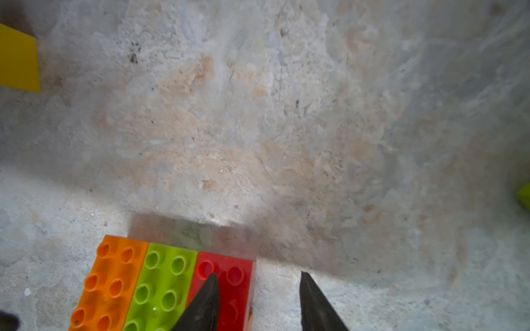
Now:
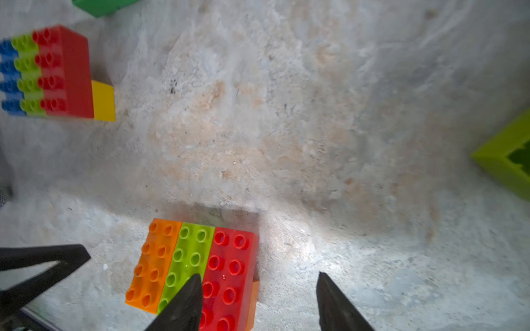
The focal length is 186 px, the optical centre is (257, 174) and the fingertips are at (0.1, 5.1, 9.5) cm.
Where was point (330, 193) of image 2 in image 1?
[343, 221]
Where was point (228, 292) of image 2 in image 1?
out of view
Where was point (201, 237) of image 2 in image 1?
[178, 266]
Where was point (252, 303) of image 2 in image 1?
out of view
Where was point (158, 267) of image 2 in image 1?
[110, 311]
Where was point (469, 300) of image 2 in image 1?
out of view
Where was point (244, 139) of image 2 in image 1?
[237, 141]
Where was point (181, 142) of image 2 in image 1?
[145, 134]
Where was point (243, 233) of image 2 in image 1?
[238, 262]
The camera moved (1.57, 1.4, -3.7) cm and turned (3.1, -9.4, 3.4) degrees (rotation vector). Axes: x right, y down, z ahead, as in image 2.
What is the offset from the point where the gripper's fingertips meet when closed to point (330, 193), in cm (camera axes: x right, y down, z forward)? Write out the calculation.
In image 1: (343, 221)
Lens distortion: small
Corrected for the turn = (343, 221) rotated by (-3.1, 9.4, -3.4) degrees = (389, 230)
Shift in x = 389 − 330 = 59 px
Pixels from centre = 389 − 257 = 132 px
Depth = (focal length × move right − pixels from centre × move ahead) ÷ shift = (186 × 1.57 − 132 × (-3.7)) ÷ 59 = (292.02 − (-488.4)) ÷ 59 = 780.42 ÷ 59 = 13.2 cm
Right of the camera = (x − centre x) × depth ÷ focal length = (330 − 257) × 13.2 ÷ 186 = 5.2 cm
Down from the camera = (y − centre y) × depth ÷ focal length = (193 − 174) × 13.2 ÷ 186 = 1.3 cm
Offset = (right, down, depth) − fingertips = (5.2, 1.3, 13.2) − (0.1, 5.1, 9.5) = (5.1, -3.8, 3.7) cm
Between the fingers? no
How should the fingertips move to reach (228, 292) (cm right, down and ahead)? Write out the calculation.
In image 1: out of view, so can't triangulate
Estimated depth ≈ 12.2 cm
Right of the camera ≈ -1.9 cm
Down from the camera ≈ 7.2 cm
Offset = (right, down, depth) − fingertips = (-1.9, 7.2, 12.2) − (0.1, 5.1, 9.5) = (-2.0, 2.1, 2.7) cm
Between the fingers? no
